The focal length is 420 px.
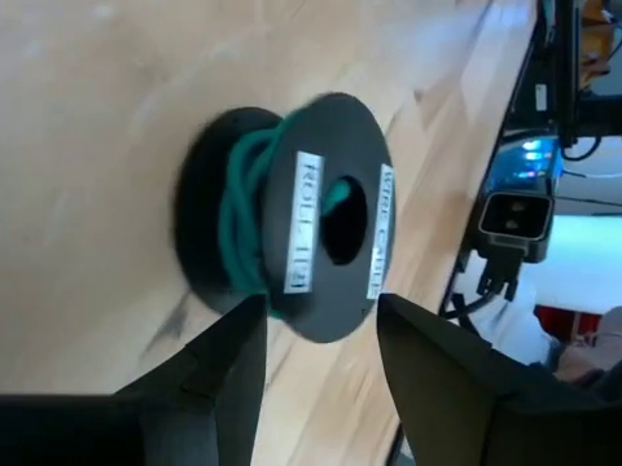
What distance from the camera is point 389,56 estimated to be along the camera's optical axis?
0.210m

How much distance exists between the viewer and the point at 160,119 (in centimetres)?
10.6

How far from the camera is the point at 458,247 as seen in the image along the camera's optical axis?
0.327 m

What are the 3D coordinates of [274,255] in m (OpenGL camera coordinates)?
(-0.009, -0.005, -0.095)

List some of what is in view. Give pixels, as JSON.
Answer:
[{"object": "cord spool", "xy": [290, 233]}]

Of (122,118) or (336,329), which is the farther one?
(336,329)

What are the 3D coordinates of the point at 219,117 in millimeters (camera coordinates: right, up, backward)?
(-27, 34, -123)

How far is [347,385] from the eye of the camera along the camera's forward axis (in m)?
0.204

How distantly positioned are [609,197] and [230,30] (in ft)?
11.665

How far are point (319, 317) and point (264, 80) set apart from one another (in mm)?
79

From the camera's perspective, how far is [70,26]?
0.283ft

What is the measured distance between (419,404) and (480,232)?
0.269 meters

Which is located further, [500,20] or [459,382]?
[500,20]

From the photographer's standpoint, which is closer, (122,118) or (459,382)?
(459,382)

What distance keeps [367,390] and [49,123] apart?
193mm

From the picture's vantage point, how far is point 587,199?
121.60 inches

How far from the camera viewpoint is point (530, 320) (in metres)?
0.754

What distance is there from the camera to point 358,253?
0.124 meters
